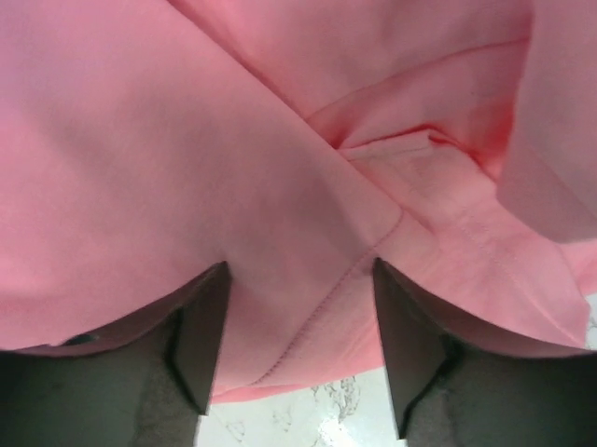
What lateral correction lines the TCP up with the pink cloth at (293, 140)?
left 2 millimetres
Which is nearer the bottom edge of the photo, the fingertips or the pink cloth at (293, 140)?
the fingertips
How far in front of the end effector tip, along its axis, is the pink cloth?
~28 millimetres
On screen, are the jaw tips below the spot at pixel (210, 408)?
no
